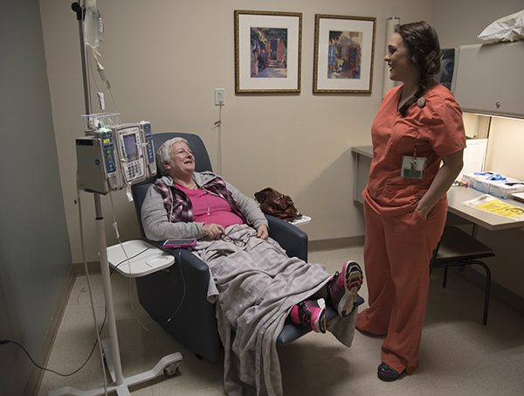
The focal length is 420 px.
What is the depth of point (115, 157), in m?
1.53
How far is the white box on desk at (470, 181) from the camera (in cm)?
261.9
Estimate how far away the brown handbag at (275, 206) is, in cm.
255.3
